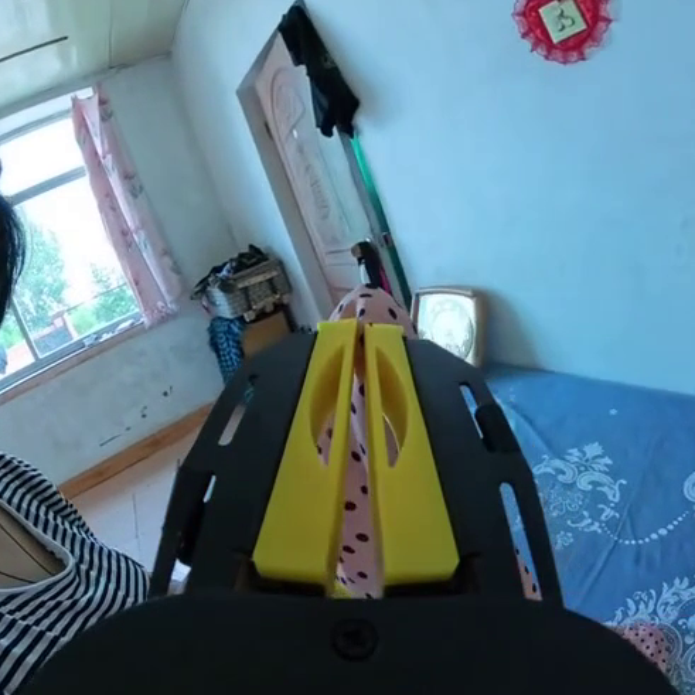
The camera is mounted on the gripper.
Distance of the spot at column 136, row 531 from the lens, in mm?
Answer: The spot at column 136, row 531 sits about 2987 mm away.
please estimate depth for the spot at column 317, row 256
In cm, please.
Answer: 305.2 cm, roughly.
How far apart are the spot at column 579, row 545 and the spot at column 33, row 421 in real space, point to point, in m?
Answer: Just about 4.640 m.
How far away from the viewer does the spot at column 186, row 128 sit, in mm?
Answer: Estimated at 3402 mm.
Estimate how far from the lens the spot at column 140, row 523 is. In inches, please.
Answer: Somewhere near 121.8 in.
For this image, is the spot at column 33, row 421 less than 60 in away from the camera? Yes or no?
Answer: no
